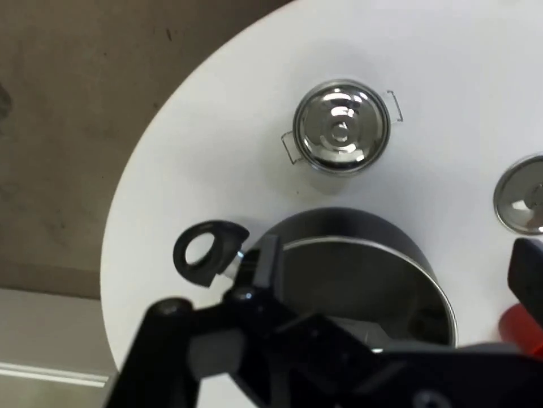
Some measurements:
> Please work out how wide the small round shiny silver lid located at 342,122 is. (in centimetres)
9.7 centimetres
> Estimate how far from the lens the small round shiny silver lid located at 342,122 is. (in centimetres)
41.1 centimetres
